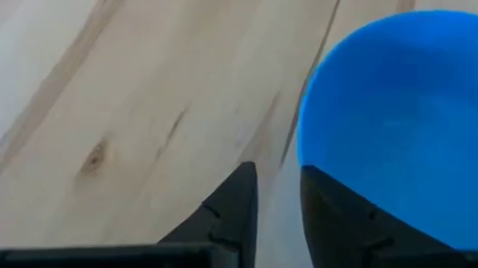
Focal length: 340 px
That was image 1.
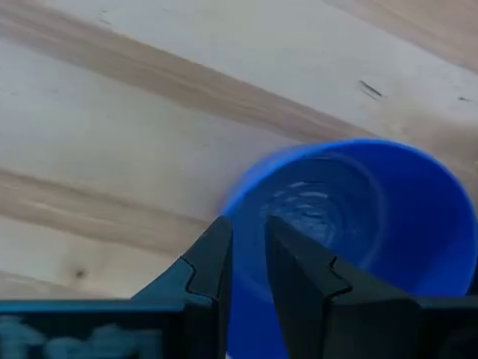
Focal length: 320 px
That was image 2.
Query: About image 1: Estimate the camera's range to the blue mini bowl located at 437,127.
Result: The blue mini bowl located at 437,127 sits about 154 mm away.
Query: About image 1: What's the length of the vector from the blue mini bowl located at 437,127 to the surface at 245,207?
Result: Somewhere around 122 mm.
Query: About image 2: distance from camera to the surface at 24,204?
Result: Roughly 153 mm from the viewpoint.
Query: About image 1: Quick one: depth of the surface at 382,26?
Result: 133 mm.
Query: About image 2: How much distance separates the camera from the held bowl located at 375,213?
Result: It's about 174 mm away.
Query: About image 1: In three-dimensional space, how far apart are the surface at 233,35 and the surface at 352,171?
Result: The distance is about 98 mm.
